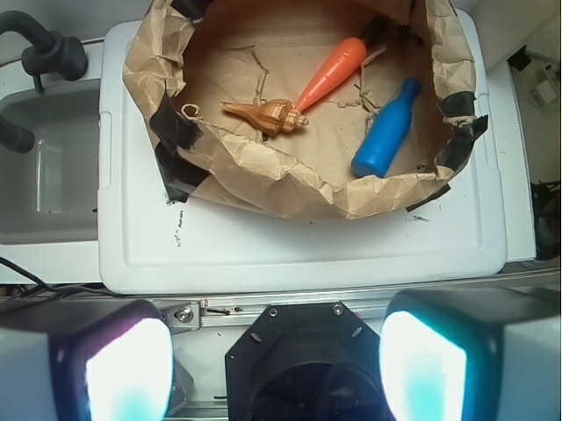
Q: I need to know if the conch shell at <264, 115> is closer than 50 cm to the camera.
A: Yes
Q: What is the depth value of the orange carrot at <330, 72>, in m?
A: Measured from the camera, the orange carrot at <330, 72> is 0.283 m away.
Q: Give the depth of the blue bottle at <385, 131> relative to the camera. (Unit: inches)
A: In camera coordinates, the blue bottle at <385, 131> has a depth of 10.4 in.
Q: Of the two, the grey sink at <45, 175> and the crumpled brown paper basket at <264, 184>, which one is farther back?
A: From the camera's viewpoint, the farther of the grey sink at <45, 175> and the crumpled brown paper basket at <264, 184> is the grey sink.
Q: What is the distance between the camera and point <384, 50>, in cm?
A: Point <384, 50> is at a depth of 28.0 cm.
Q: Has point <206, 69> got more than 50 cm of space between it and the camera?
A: No
